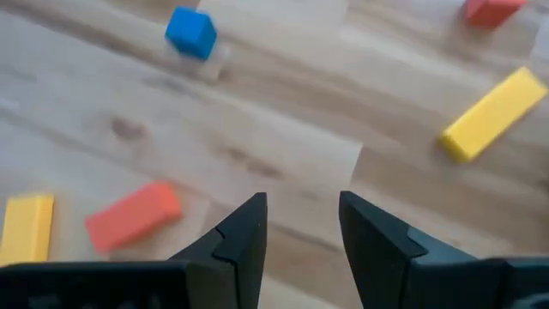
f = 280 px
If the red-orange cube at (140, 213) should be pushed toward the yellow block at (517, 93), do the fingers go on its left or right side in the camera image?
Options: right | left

left

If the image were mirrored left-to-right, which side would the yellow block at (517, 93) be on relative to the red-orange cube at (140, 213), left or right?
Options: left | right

left

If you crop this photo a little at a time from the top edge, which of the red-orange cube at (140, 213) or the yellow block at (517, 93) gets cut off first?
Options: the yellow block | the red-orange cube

the yellow block

